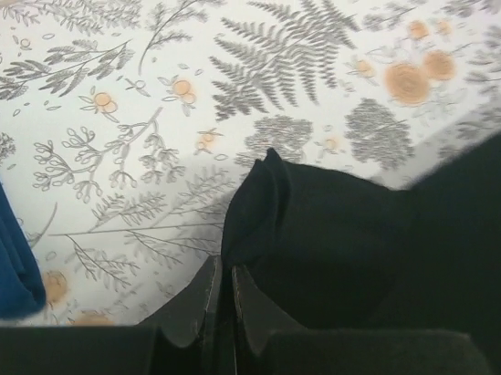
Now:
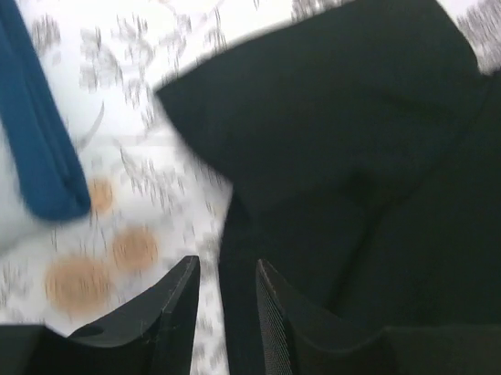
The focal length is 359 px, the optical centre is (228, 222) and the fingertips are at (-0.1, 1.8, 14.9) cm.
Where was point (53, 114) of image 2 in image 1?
[8, 215]
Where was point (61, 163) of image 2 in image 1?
[16, 260]
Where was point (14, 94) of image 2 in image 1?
out of view
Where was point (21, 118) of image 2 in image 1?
out of view
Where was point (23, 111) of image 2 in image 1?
out of view
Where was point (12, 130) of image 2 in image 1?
out of view
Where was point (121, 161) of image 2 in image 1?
[75, 252]
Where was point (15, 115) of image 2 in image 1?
out of view
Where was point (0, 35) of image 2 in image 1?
out of view
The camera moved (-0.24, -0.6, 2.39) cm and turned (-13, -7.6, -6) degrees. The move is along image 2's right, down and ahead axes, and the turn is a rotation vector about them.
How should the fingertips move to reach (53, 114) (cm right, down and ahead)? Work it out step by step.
In image 1: (8, 215)
Lens distortion: small
Without the rotation = (8, 215) rotated by (13, 7.6, 6) degrees = (68, 115)
Disparity in x = 68 - 53 = 15 px
Pixels from centre = 68 - 228 = -160 px
Depth = (focal length * move right - pixels from centre * move ahead) / disparity = (359 * (-0.24) - (-160) * 2.39) / 15 = (-86.16 - (-382.4)) / 15 = 296.24 / 15 = 19.7 cm
Right of the camera = (x - centre x) * depth / focal length = (53 - 228) * 19.7 / 359 = -9.6 cm
Down from the camera = (y - centre y) * depth / focal length = (114 - 222) * 19.7 / 359 = -5.9 cm
From the fingertips = (right, down, depth) - fingertips = (-9.6, -5.9, 19.7) - (-0.1, 1.8, 14.9) = (-9.5, -7.7, 4.8) cm
Is that point where the fingertips would close? no
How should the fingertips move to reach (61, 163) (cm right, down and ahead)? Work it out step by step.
In image 1: (16, 260)
Lens distortion: small
Without the rotation = (16, 260) rotated by (13, 7.6, 6) degrees = (76, 160)
Disparity in x = 76 - 61 = 15 px
Pixels from centre = 76 - 228 = -152 px
Depth = (focal length * move right - pixels from centre * move ahead) / disparity = (359 * (-0.24) - (-152) * 2.39) / 15 = (-86.16 - (-363.28)) / 15 = 277.12 / 15 = 18.5 cm
Right of the camera = (x - centre x) * depth / focal length = (61 - 228) * 18.5 / 359 = -8.6 cm
Down from the camera = (y - centre y) * depth / focal length = (163 - 222) * 18.5 / 359 = -3.0 cm
From the fingertips = (right, down, depth) - fingertips = (-8.6, -3.0, 18.5) - (-0.1, 1.8, 14.9) = (-8.5, -4.8, 3.6) cm
Is that point where the fingertips would close? no
